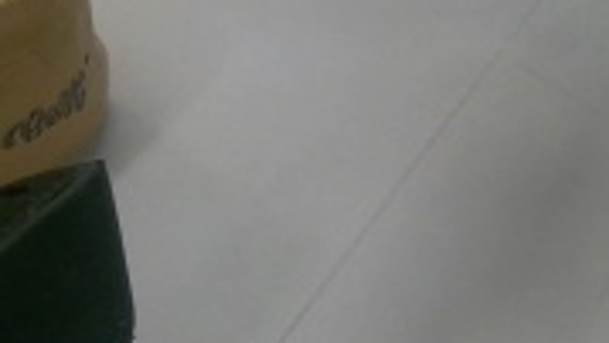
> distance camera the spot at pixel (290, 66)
About 325 mm.
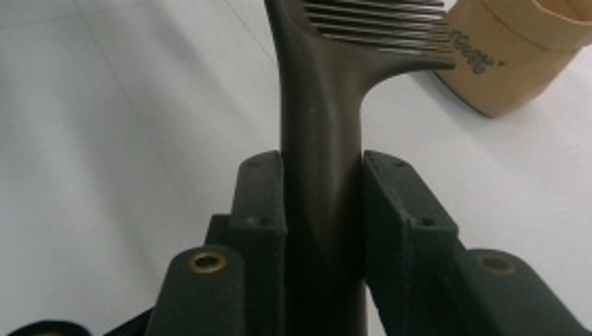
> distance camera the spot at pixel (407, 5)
About 98 mm.
